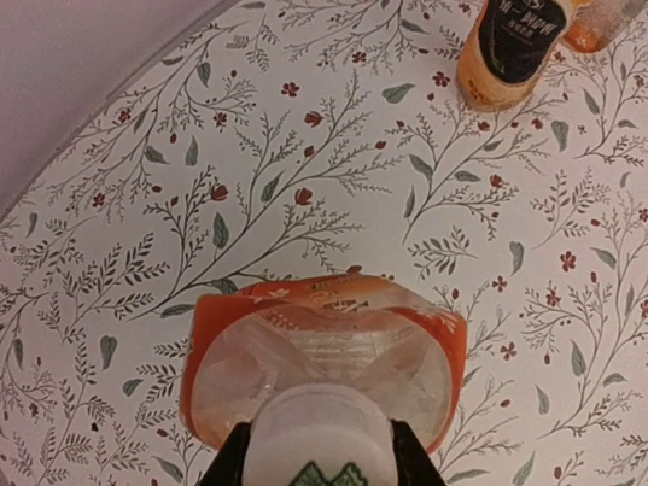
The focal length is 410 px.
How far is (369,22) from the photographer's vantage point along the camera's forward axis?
1.236 ft

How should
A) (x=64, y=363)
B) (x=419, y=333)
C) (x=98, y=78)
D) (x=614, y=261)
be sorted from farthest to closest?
1. (x=98, y=78)
2. (x=64, y=363)
3. (x=614, y=261)
4. (x=419, y=333)

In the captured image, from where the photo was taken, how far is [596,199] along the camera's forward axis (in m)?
0.317

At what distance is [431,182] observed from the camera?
0.333 metres

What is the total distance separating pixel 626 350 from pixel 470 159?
0.222 m

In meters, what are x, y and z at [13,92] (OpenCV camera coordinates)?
(-0.296, -0.142, 0.297)

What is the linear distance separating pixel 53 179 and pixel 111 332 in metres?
0.181

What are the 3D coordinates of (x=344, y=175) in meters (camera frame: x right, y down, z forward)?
(0.017, -0.056, 0.341)

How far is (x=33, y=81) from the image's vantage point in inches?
12.07

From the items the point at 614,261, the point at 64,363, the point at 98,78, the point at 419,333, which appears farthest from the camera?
the point at 98,78

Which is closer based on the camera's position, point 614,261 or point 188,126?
point 614,261

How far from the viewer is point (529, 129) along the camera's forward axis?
1.105 feet

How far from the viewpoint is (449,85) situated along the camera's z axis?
353mm

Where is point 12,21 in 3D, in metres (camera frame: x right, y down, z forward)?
(-0.266, -0.188, 0.246)

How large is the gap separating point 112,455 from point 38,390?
0.104 meters

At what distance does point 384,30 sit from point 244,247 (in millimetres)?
254

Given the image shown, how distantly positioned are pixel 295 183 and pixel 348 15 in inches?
7.73

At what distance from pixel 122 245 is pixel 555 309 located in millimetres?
380

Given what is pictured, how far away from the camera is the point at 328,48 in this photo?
0.372 meters

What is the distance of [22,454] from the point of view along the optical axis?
0.306 m

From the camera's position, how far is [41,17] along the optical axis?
266 mm

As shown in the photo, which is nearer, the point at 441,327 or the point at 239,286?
the point at 441,327

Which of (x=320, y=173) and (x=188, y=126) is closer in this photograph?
(x=320, y=173)
